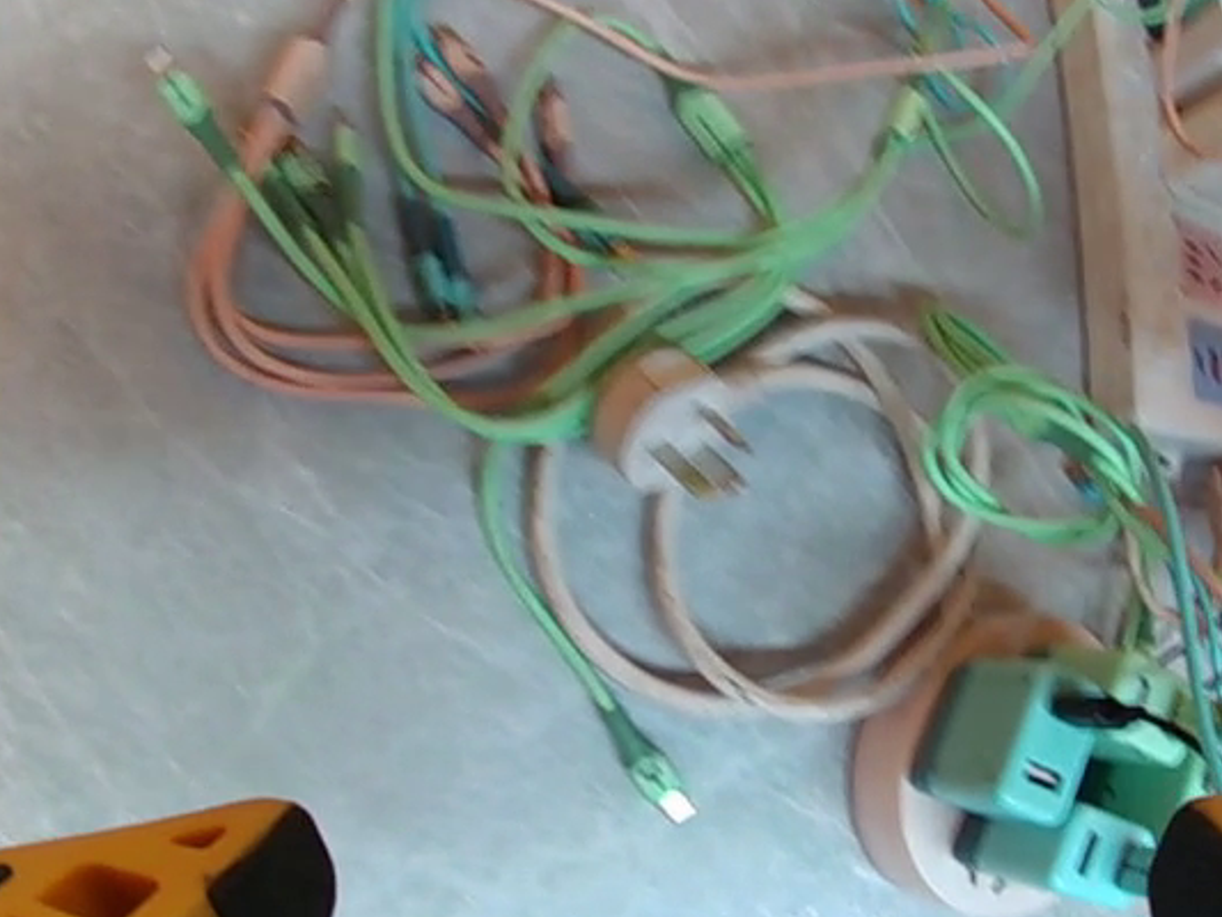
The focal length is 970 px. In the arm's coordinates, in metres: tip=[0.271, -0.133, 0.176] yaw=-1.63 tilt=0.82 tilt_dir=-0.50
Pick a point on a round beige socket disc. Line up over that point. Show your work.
Round beige socket disc: pixel (893, 812)
Where the gripper would land: (461, 701)
Offset right in the picture ≈ 0.117 m
Offset up in the picture ≈ -0.034 m
Picture right, in the arm's axes = (cos(yaw), sin(yaw)) = (cos(-1.63), sin(-1.63)) = (-0.059, -0.998)
Picture up, in the arm's axes = (-sin(yaw), cos(yaw)) = (0.998, -0.059)
Move = offset right × picture right + offset up × picture up = 0.117 × (-0.059, -0.998) + (-0.034) × (0.998, -0.059) = (-0.041, -0.115) m
Target = tip + move = (0.271, -0.133) + (-0.041, -0.115) = (0.230, -0.248) m
Distance to move = √((-0.041)² + (-0.115)²) = 0.122 m
Lined up to begin with (within 0.02 m)? 0.122 ≥ 0.02, so no
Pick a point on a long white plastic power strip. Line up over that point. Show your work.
Long white plastic power strip: pixel (1140, 283)
Where the gripper would land: (461, 701)
Offset right in the picture ≈ 0.233 m
Offset up in the picture ≈ 0.142 m
Picture right, in the arm's axes = (cos(yaw), sin(yaw)) = (cos(-1.63), sin(-1.63)) = (-0.059, -0.998)
Picture up, in the arm's axes = (-sin(yaw), cos(yaw)) = (0.998, -0.059)
Move = offset right × picture right + offset up × picture up = 0.233 × (-0.059, -0.998) + 0.142 × (0.998, -0.059) = (0.128, -0.241) m
Target = tip + move = (0.271, -0.133) + (0.128, -0.241) = (0.399, -0.374) m
Distance to move = √(0.128² + (-0.241)²) = 0.273 m
Lined up to begin with (within 0.02 m)? 0.273 ≥ 0.02, so no
